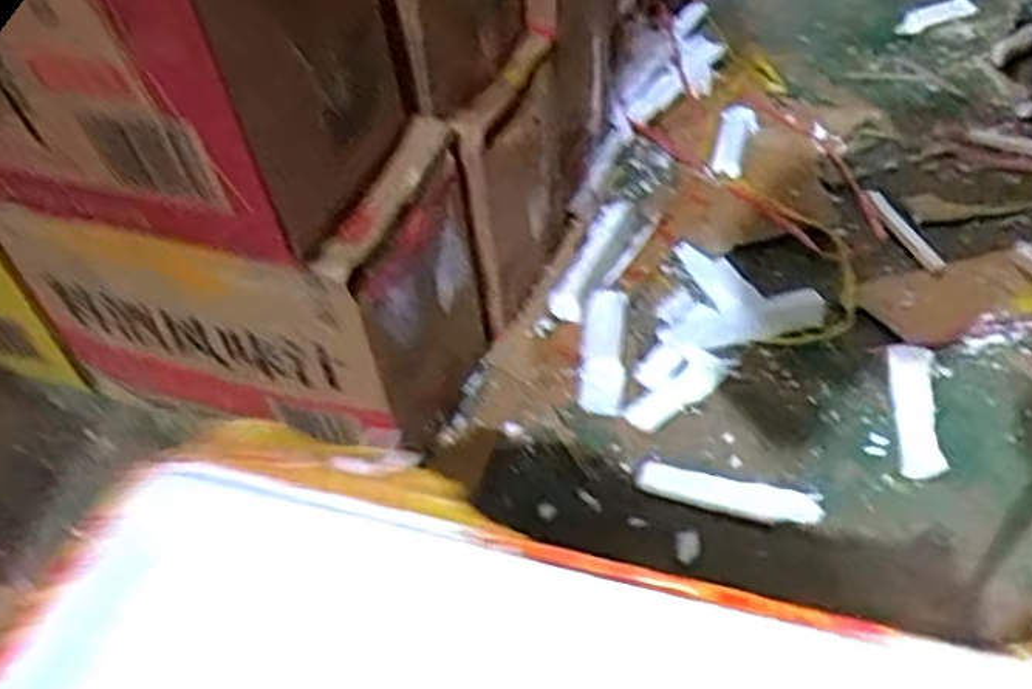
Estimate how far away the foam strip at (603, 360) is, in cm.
83.0
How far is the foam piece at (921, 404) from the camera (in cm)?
79.8
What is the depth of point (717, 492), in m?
0.752
